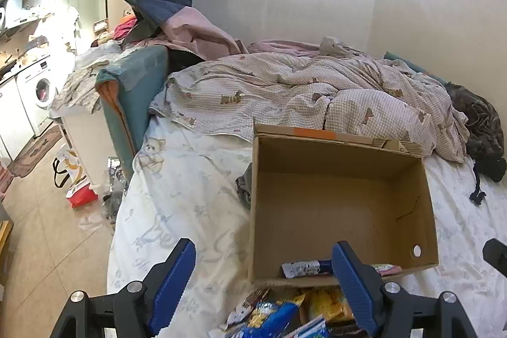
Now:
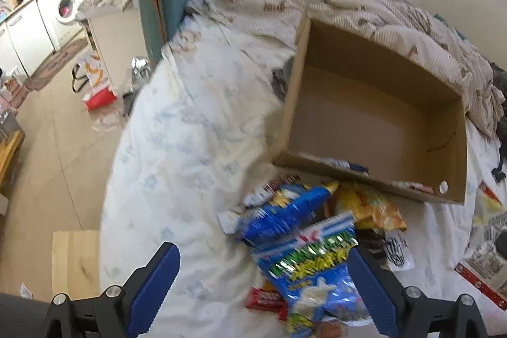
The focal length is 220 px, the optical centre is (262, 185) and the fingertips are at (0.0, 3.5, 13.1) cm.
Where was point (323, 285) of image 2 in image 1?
out of view
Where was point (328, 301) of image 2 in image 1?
out of view
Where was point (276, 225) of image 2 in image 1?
out of view
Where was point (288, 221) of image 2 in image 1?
[265, 337]
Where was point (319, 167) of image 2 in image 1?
[286, 284]
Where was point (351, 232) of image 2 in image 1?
[323, 334]
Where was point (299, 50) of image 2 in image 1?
[254, 166]
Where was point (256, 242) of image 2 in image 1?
out of view
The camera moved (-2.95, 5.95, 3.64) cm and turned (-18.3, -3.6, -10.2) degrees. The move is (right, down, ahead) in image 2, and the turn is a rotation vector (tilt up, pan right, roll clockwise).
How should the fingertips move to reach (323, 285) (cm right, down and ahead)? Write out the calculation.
In image 1: out of view, so can't triangulate
Estimated depth ≈ 16.0 cm
Right of the camera ≈ 4.9 cm
Down from the camera ≈ 8.1 cm
From the fingertips = (right, down, depth) - fingertips = (4.9, 8.1, 16.0) - (0.0, 3.5, 13.1) = (4.9, 4.6, 2.9) cm
Between the fingers? no
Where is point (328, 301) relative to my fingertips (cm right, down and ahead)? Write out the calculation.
In image 1: out of view, so can't triangulate
Estimated depth ≈ 15.0 cm
Right of the camera ≈ 5.2 cm
Down from the camera ≈ 9.1 cm
From the fingertips = (right, down, depth) - fingertips = (5.2, 9.1, 15.0) - (0.0, 3.5, 13.1) = (5.2, 5.6, 1.9) cm
Between the fingers? no
